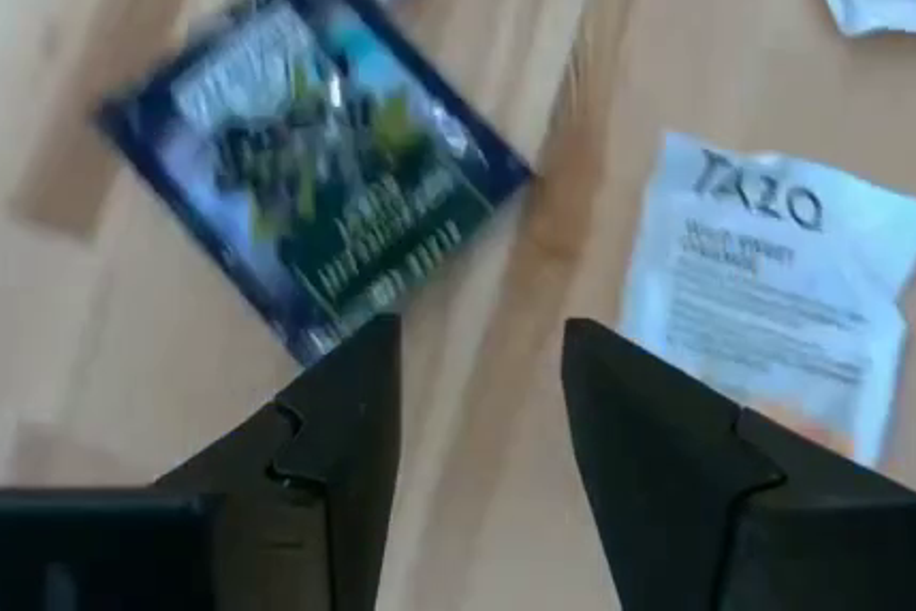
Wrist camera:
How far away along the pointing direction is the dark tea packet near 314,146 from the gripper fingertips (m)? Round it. 0.05 m
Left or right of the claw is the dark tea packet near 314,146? left
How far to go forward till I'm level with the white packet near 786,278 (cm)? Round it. 5 cm
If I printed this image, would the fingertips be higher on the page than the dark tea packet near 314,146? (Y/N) N
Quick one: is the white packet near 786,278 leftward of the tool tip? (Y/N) N
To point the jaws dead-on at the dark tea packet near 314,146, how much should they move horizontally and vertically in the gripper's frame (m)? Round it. 0.04 m to the left / 0.02 m up
